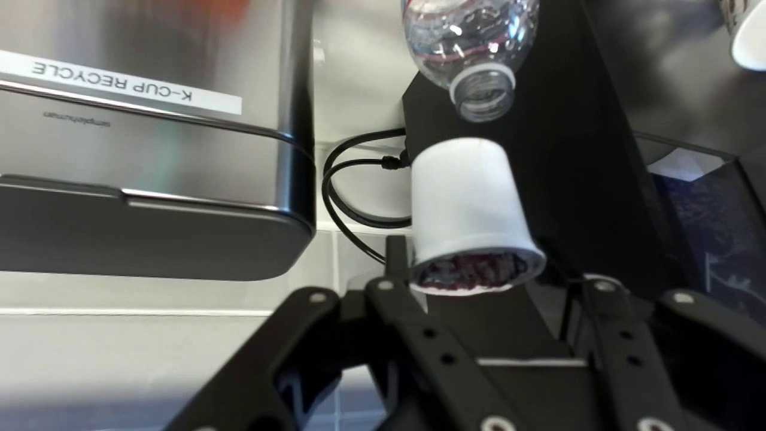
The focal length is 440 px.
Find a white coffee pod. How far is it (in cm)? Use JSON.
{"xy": [458, 250], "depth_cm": 14.0}
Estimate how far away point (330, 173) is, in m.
0.450
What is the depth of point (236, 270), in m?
0.295
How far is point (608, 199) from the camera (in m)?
0.211
